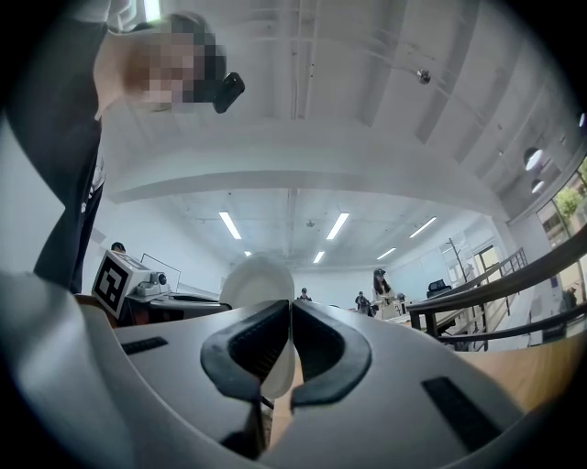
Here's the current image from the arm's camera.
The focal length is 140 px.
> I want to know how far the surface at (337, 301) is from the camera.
578 cm
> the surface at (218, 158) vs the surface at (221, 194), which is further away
The surface at (221, 194)
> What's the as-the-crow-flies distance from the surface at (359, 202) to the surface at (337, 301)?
453 cm
